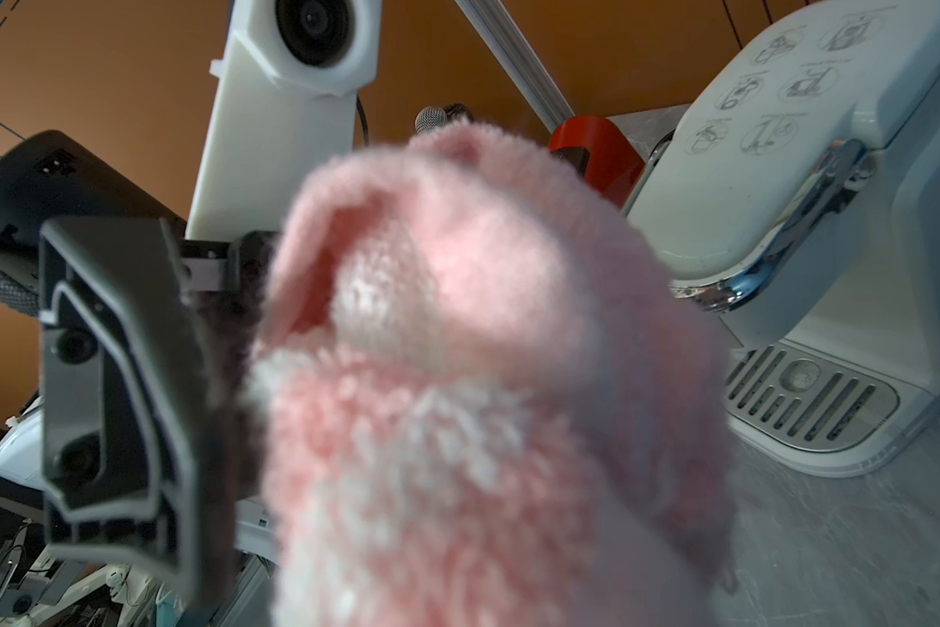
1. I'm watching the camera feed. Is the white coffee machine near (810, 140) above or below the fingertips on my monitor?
Above
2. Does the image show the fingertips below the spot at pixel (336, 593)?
No
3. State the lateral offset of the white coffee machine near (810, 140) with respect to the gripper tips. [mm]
Right by 186 mm
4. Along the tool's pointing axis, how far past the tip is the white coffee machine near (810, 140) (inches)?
5.3 in
